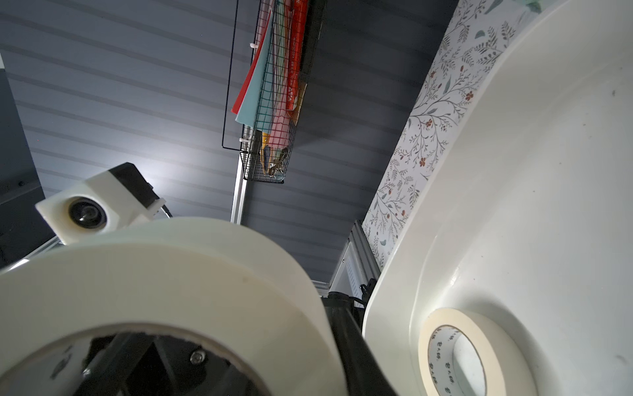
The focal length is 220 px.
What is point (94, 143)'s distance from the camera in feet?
1.845

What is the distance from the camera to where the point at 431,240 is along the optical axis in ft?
1.011

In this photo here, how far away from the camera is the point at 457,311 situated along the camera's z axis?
0.248 meters

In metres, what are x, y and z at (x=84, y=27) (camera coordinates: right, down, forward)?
(-0.472, -0.330, 0.471)

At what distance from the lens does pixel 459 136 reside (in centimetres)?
25.6

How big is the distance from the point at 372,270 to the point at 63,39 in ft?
2.740

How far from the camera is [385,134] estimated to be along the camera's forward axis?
1.956ft

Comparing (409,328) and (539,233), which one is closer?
(539,233)

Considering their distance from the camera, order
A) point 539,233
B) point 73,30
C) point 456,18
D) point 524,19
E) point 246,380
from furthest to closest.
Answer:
1. point 73,30
2. point 456,18
3. point 524,19
4. point 539,233
5. point 246,380

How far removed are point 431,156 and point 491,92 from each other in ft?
0.612

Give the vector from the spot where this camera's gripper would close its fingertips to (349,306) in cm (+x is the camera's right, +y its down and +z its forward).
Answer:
(8.4, 15.3, 33.8)

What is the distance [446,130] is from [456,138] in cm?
16.4

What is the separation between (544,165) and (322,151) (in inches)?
17.14

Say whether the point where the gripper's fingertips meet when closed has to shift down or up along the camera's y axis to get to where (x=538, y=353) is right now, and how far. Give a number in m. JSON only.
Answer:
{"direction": "down", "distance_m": 0.090}

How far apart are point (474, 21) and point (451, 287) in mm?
412

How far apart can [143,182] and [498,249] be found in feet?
1.226

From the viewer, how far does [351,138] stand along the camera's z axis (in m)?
0.599

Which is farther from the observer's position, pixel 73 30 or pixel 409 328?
pixel 73 30

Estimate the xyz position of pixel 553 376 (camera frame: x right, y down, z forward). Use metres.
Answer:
(0.221, 0.152, 0.199)

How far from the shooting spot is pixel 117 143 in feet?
1.854

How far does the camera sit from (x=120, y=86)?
517 mm

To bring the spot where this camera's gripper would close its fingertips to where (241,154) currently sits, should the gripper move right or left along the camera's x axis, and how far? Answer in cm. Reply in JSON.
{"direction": "left", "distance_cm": 17.0}

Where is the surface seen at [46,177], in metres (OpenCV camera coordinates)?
(-0.688, -0.042, 0.586)

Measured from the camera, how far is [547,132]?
0.791ft

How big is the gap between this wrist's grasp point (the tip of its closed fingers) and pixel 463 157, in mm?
270

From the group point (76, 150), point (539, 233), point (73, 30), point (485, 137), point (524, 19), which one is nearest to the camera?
point (539, 233)
